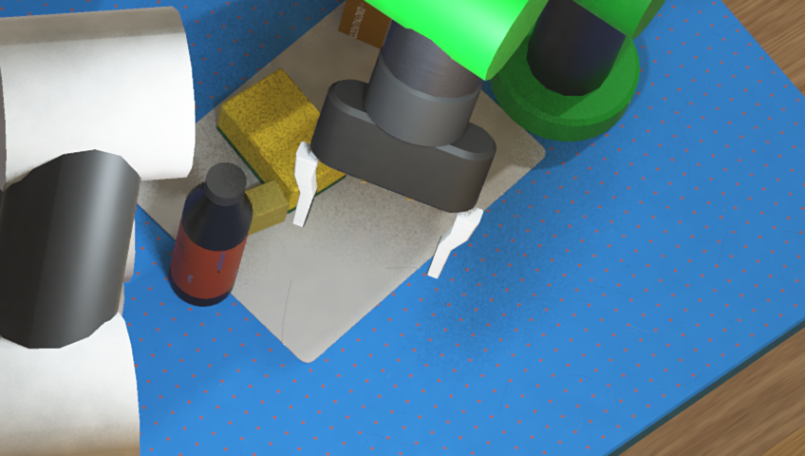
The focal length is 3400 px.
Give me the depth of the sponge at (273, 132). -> about 2.68 m
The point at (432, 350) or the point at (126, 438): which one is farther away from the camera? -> the point at (432, 350)
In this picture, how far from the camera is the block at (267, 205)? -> about 2.66 m
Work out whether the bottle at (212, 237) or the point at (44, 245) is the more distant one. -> the bottle at (212, 237)
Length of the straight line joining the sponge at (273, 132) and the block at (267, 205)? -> about 0.06 m
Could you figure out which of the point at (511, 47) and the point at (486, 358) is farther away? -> the point at (486, 358)
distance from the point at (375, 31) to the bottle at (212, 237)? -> about 0.30 m
